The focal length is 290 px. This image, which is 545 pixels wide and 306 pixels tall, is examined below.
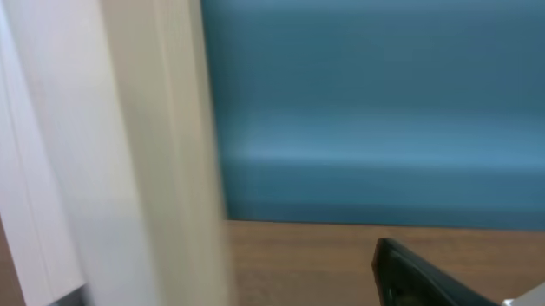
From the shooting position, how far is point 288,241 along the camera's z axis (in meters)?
0.351

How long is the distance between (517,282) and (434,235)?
86 mm

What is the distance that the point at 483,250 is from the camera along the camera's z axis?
1.090 feet

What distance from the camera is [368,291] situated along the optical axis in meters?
0.290

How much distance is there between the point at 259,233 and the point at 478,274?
24.8 centimetres

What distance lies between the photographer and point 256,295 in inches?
11.36

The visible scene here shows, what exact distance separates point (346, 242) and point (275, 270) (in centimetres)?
9.7

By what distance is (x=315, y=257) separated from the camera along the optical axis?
330 millimetres

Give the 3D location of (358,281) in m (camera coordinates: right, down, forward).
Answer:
(0.092, 0.137, 0.301)

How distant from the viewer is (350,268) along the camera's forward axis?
0.315m

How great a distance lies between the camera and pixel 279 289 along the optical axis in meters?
0.294

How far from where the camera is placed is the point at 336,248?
0.340m

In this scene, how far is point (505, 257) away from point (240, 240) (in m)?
0.309

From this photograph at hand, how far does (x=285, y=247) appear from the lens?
342 millimetres

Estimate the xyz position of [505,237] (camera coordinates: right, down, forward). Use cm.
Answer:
(28.9, 10.5, 35.1)

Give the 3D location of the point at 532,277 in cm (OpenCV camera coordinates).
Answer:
(27.6, 13.3, 30.1)
